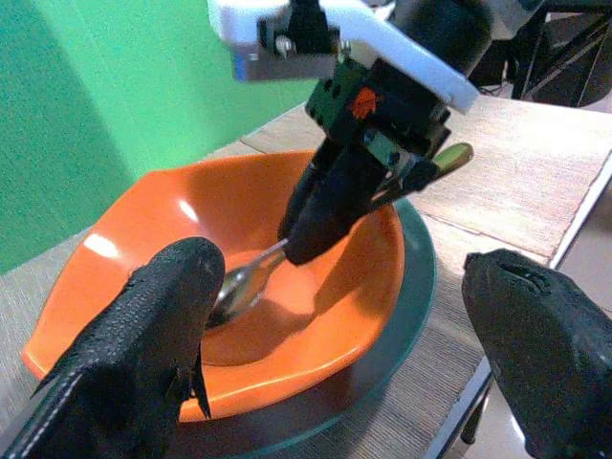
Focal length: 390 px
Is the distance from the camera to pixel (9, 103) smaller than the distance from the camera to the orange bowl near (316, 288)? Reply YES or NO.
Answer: NO
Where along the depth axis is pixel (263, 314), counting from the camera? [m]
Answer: The camera sees pixel (263, 314) at a depth of 0.24 metres.
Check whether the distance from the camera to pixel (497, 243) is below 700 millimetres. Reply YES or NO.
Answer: YES
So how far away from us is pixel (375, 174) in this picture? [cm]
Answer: The depth of pixel (375, 174) is 16 centimetres.
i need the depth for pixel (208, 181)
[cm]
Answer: The estimated depth of pixel (208, 181) from the camera is 28 centimetres.
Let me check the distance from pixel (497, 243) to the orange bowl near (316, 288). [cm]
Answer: The distance from pixel (497, 243) to the orange bowl near (316, 288) is 13 centimetres.
